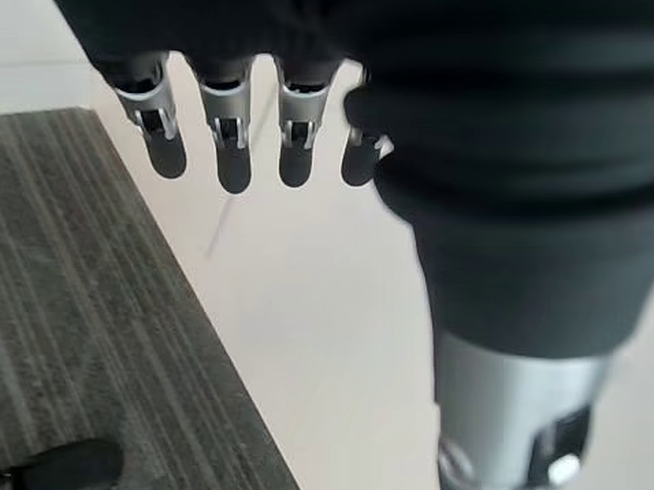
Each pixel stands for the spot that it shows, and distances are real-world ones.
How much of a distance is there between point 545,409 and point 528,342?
0.45 inches

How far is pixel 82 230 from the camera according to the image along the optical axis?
0.617 metres

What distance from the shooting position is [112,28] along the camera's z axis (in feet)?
0.251

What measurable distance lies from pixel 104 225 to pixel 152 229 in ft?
0.233

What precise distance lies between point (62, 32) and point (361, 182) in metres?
0.701

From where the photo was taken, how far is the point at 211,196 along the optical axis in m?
0.516

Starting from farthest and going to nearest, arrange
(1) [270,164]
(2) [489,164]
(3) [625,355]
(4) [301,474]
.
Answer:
(4) [301,474] > (1) [270,164] > (3) [625,355] > (2) [489,164]

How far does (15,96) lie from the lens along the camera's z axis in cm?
67.6

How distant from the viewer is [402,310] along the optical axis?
32.5 centimetres

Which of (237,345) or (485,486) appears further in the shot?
(237,345)

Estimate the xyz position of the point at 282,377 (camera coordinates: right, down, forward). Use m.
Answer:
(-0.055, 0.160, 0.499)

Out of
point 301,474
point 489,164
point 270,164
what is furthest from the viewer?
point 301,474

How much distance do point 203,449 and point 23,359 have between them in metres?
0.251

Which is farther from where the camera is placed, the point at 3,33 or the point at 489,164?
the point at 3,33

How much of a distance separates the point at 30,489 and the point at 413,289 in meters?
0.456

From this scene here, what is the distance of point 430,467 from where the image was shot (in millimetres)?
348

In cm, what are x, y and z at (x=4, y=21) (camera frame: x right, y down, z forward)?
(-45.9, -31.9, 58.4)

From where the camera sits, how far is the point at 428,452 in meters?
0.344

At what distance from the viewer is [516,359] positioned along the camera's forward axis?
6.4 cm

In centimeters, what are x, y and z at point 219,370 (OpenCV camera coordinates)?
(-15.5, 18.0, 58.5)

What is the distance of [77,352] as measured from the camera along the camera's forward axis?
52.0cm

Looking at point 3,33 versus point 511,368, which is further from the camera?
point 3,33
